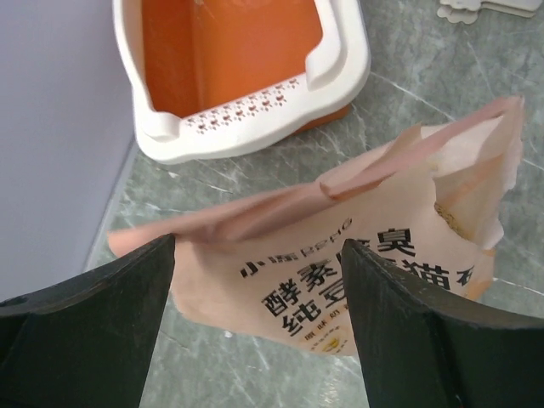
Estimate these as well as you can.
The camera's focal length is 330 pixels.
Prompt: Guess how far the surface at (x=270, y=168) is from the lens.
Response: 46 centimetres

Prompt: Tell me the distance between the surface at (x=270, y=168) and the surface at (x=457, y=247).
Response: 31 centimetres

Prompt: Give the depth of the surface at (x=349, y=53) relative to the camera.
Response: 32 centimetres

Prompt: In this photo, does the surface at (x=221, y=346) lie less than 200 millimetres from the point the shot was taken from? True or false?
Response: false

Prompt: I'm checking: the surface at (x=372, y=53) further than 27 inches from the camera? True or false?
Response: false

